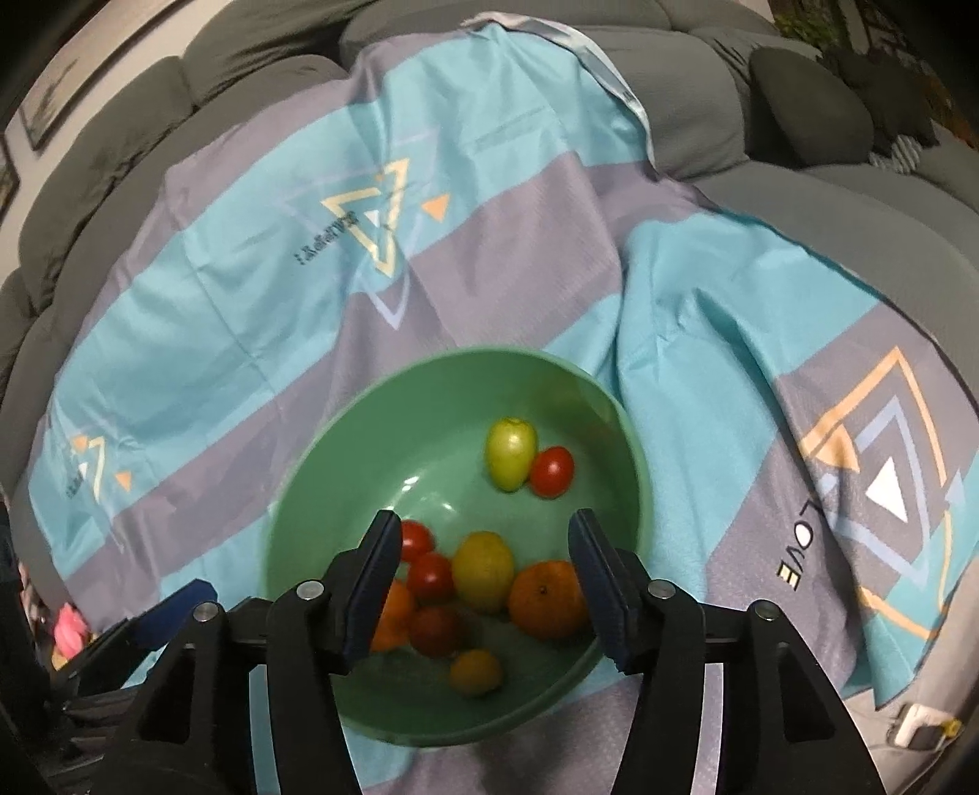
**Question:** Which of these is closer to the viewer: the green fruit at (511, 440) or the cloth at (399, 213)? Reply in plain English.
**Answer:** It looks like the green fruit is nearer.

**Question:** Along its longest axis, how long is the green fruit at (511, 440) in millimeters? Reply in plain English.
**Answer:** Estimated 44 mm.

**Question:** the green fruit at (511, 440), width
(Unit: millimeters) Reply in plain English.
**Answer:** Approximately 31 mm.

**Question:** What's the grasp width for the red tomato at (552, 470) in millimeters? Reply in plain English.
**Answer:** Best guess: 25 mm.

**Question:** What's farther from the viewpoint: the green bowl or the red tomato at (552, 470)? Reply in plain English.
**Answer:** The green bowl is deeper.

